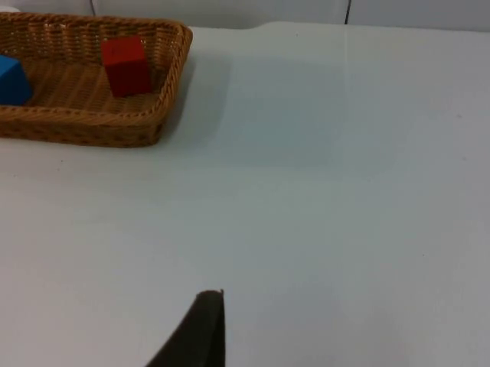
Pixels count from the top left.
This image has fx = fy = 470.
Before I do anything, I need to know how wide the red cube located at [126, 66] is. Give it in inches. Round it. approx. 2 in
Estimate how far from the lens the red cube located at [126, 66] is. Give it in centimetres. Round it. approx. 55 cm
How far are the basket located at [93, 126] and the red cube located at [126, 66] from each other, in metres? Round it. approx. 0.10 m
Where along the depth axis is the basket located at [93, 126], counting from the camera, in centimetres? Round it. approx. 49 cm
